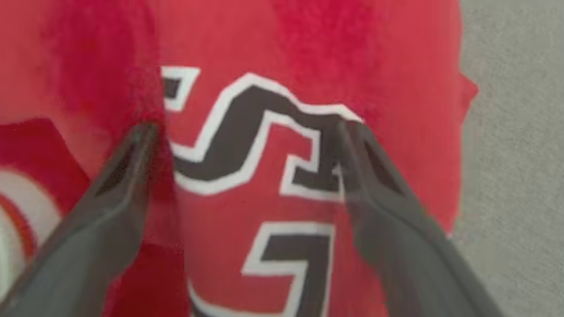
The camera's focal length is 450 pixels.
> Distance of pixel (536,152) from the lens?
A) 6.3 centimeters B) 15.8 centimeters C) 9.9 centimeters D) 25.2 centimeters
D) 25.2 centimeters
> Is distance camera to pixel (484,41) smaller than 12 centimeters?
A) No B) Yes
A) No
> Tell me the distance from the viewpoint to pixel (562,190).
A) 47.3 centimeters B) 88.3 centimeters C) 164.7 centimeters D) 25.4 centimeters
D) 25.4 centimeters
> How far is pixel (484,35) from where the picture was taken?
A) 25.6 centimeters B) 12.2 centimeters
A) 25.6 centimeters
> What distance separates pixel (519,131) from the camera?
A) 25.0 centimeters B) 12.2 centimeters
A) 25.0 centimeters
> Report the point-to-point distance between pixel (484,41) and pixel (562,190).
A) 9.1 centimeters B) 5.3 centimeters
A) 9.1 centimeters
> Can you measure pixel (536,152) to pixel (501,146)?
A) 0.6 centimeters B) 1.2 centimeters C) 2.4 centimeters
C) 2.4 centimeters
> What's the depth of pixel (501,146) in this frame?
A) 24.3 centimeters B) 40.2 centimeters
A) 24.3 centimeters
